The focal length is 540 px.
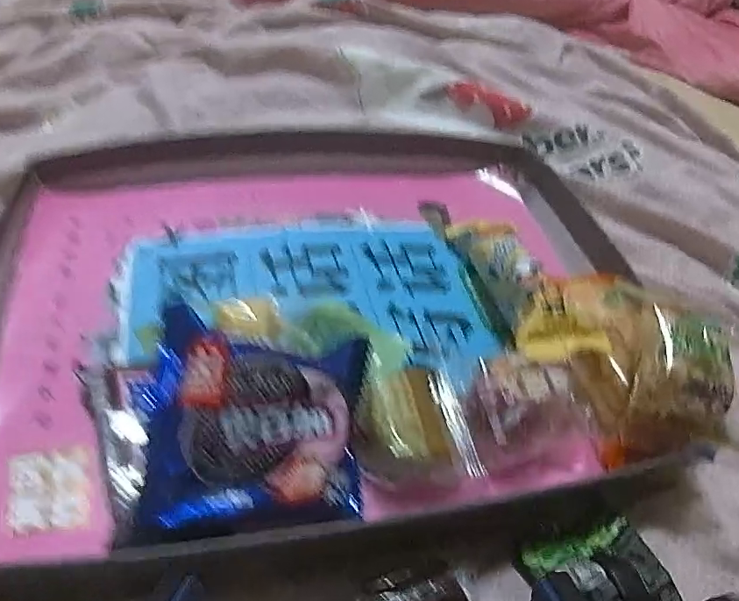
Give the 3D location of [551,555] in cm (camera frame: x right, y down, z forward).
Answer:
(6.4, 8.5, 16.3)

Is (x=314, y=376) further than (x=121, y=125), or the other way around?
(x=121, y=125)

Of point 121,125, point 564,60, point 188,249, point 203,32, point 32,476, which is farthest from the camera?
point 564,60

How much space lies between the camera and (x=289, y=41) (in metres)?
0.410

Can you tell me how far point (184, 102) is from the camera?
1.164 ft

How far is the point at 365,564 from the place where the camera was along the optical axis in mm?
157

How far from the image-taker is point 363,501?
0.535ft

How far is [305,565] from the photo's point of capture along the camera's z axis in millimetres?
149

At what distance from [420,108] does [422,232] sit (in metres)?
0.154

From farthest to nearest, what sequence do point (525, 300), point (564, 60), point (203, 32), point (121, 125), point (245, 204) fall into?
point (564, 60) → point (203, 32) → point (121, 125) → point (245, 204) → point (525, 300)

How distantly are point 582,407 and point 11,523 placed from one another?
0.209 m

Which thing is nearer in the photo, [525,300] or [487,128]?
[525,300]

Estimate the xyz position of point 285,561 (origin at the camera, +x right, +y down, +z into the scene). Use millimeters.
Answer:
(-25, 75, 142)

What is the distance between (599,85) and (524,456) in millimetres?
475

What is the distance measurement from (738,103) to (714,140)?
645 millimetres

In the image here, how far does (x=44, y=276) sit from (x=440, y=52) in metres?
0.386

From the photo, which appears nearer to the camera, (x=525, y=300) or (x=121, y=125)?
(x=525, y=300)

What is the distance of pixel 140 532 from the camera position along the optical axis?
0.412 feet

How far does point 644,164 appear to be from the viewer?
0.381m

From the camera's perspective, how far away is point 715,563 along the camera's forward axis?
0.172 m

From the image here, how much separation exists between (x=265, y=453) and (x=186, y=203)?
0.178 meters

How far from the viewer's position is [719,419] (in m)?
0.172

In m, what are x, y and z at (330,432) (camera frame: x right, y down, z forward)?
(-0.012, 0.039, 0.157)
